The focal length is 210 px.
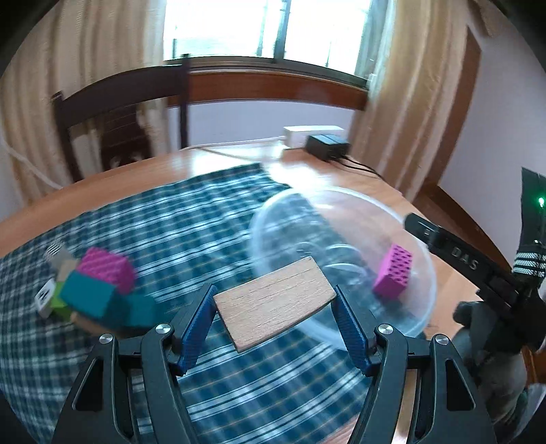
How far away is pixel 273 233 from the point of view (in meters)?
0.26

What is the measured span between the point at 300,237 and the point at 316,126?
0.34 m

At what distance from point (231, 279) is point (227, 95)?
687mm

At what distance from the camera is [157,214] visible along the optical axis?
255 millimetres

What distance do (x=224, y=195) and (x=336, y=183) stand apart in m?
0.21

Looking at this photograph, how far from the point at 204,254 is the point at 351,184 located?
0.30m

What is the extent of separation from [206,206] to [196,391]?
0.23 m

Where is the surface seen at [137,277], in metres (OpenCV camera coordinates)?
(-0.147, 0.050, 0.187)

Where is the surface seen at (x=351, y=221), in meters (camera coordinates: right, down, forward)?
(0.114, -0.014, 0.294)

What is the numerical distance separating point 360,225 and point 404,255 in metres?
0.09

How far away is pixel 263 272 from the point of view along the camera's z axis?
0.17 meters

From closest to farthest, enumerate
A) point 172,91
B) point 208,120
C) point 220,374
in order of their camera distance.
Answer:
point 220,374 → point 172,91 → point 208,120

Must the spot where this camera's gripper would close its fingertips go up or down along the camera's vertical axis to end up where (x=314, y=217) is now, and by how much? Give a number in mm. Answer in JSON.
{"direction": "up", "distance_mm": 54}

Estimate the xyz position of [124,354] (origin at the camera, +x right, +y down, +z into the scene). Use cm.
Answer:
(-5.7, 4.7, 5.5)

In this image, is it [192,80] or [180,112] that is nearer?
[180,112]

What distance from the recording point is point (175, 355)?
2.41 inches

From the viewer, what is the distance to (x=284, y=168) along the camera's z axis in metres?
0.39

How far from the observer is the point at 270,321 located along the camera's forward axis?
93 mm

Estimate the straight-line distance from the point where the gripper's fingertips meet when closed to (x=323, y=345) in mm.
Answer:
88

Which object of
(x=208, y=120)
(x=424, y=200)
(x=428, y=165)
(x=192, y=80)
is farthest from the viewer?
(x=424, y=200)

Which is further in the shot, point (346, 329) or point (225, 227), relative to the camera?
point (225, 227)

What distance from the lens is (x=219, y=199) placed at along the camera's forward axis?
290 millimetres

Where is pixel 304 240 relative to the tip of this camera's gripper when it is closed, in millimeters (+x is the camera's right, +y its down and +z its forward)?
(38, -23, 124)

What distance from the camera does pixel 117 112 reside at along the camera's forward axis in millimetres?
359

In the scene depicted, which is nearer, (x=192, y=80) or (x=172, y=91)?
(x=172, y=91)

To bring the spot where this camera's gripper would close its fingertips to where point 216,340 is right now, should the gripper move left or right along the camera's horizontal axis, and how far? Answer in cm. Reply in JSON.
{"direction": "left", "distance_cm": 4.9}

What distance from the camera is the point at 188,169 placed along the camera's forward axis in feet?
1.17
